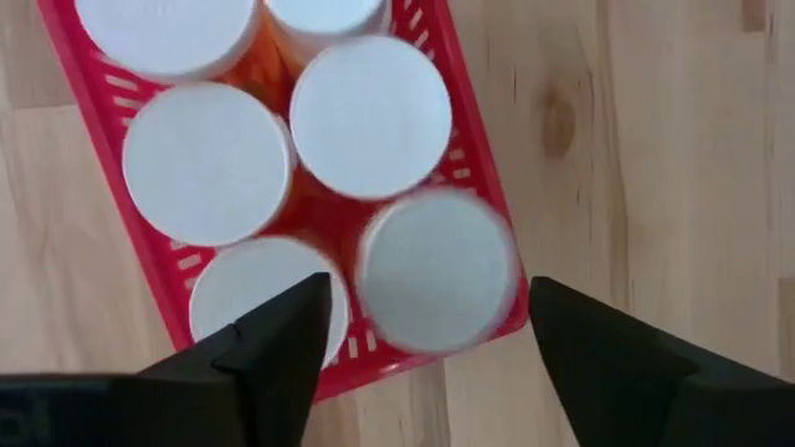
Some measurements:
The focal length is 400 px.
Which side of centre, right or left, is the only one the part of the red basket at (112, 92) is present in?
A. left
B. right
A. left
To hold on to the part of the red basket at (112, 92) with a single half-width crop, which side should I cut away, right or left?
A. right
B. left
A. right
A cursor meant for the matt white cap at (178, 41) was placed on the round white cap at (437, 272) by mistake. Which direction, as seen in this photo, corrects it: left or right?
A. right
B. left
B. left
If the round white cap at (437, 272) is dragged toward the matt white cap at (178, 41), which side of the round white cap at (437, 272) trails, left or right?
A. left
B. right
B. right
If you pan a magnifier upward starting at the photo's bottom edge, which of the round white cap at (437, 272) or the matt white cap at (178, 41) does it pass over first?
A. the matt white cap
B. the round white cap
B. the round white cap
